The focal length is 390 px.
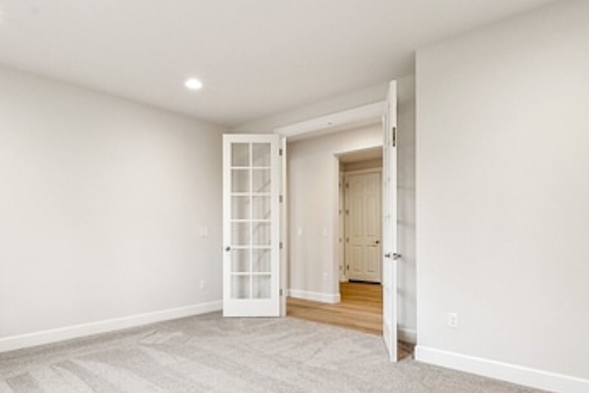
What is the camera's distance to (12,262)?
10.9ft

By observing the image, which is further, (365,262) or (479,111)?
(365,262)

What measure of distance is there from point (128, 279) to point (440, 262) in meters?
3.24

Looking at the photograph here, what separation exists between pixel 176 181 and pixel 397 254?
2887 mm

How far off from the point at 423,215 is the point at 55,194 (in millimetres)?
3444

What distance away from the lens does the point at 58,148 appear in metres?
3.72

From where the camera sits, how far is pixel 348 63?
3674mm

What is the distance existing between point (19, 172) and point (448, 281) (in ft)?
12.7

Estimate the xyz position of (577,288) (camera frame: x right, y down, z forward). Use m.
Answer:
(1.79, 0.61, 2.56)

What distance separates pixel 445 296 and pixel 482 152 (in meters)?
1.14

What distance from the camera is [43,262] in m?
3.51

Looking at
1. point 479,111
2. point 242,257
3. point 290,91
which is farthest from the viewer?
point 242,257

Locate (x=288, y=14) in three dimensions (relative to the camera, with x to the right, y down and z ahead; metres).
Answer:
(-0.06, -1.25, 2.80)

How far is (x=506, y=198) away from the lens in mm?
2876

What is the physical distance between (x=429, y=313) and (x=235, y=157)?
328 centimetres

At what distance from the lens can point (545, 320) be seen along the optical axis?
265cm

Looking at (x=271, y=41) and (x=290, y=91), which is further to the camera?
(x=290, y=91)

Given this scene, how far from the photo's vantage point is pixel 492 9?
283cm

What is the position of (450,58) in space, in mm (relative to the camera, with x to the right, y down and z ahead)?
(1191, -1052, 3210)

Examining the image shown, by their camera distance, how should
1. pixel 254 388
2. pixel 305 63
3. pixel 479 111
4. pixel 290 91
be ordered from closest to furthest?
pixel 254 388
pixel 479 111
pixel 305 63
pixel 290 91

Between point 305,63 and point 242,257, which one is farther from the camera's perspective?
point 242,257

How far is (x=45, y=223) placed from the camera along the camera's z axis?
356cm

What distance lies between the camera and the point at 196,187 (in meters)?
5.07
